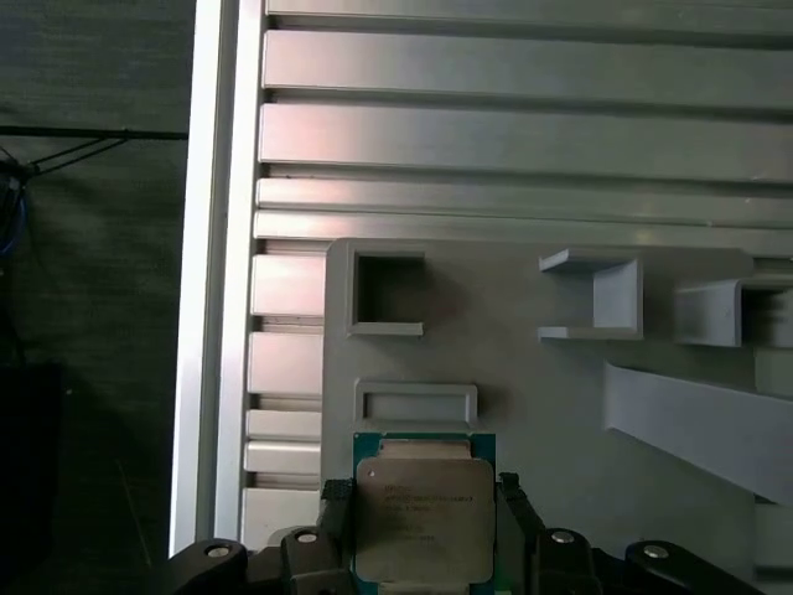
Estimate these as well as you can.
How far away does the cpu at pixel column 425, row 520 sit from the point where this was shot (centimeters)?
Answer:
Approximately 14.8 centimeters
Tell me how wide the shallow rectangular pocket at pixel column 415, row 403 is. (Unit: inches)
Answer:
Approximately 0.8 inches
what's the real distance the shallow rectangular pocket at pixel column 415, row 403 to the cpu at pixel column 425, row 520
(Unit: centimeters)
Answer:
Approximately 8.8 centimeters
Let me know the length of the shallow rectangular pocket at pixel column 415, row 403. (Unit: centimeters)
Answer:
Approximately 5.8 centimeters
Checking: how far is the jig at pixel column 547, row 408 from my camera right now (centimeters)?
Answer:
Approximately 24.5 centimeters
